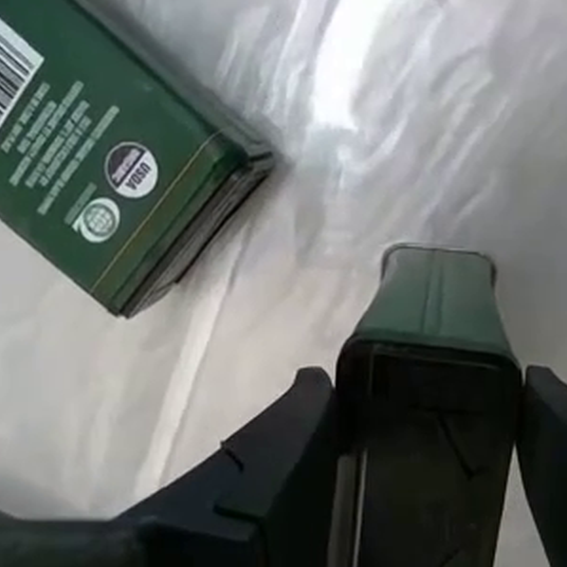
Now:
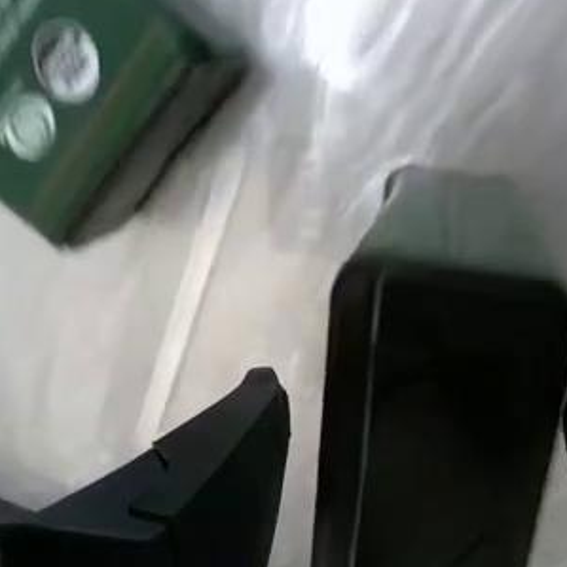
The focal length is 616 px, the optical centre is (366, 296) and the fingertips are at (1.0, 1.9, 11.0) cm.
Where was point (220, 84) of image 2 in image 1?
[252, 181]
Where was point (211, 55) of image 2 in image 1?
[247, 164]
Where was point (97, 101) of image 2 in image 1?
[154, 200]
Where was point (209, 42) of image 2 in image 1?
[246, 152]
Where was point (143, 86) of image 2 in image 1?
[191, 189]
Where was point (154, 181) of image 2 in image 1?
[193, 259]
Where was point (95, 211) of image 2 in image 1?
[146, 288]
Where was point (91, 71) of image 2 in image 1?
[152, 178]
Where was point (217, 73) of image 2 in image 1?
[250, 174]
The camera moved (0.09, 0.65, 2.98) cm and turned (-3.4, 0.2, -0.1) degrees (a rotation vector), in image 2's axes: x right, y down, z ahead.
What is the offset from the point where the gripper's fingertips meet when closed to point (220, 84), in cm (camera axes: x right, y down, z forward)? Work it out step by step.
Match in image 1: (252, 181)
Lens distortion: small
Without the rotation = (252, 181) rotated by (3.4, -0.2, 0.1) degrees = (249, 142)
Parallax in y = 142 − 84 = 58 px
Pixels from centre = 142 − 296 = -154 px
Depth = (focal length × move down − pixels from centre × move ahead) / parallax = (616 × 0.65 − (-154) × 2.98) / 58 = (400.4 − (-458.92)) / 58 = 859.32 / 58 = 14.8 cm
Right of the camera = (x − centre x) × depth / focal length = (220 − 366) × 14.8 / 616 = -3.5 cm
Down from the camera = (y − centre y) × depth / focal length = (84 − 296) × 14.8 / 616 = -5.1 cm
From the fingertips = (right, down, depth) − fingertips = (-3.5, -5.1, 14.8) − (1.0, 1.9, 11.0) = (-4.5, -7.0, 3.8) cm
Is that point where the fingertips would close? no
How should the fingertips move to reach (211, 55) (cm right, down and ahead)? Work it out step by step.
Match in image 1: (247, 164)
Lens distortion: small
Without the rotation = (247, 164) rotated by (3.4, -0.2, 0.1) degrees = (243, 125)
Parallax in y = 125 − 55 = 70 px
Pixels from centre = 125 − 296 = -171 px
Depth = (focal length × move down − pixels from centre × move ahead) / parallax = (616 × 0.65 − (-171) × 2.98) / 70 = (400.4 − (-509.58)) / 70 = 909.98 / 70 = 13.0 cm
Right of the camera = (x − centre x) × depth / focal length = (211 − 366) × 13.0 / 616 = -3.3 cm
Down from the camera = (y − centre y) × depth / focal length = (55 − 296) × 13.0 / 616 = -5.1 cm
From the fingertips = (right, down, depth) − fingertips = (-3.3, -5.1, 13.0) − (1.0, 1.9, 11.0) = (-4.3, -7.0, 2.0) cm
Is that point where the fingertips would close? no
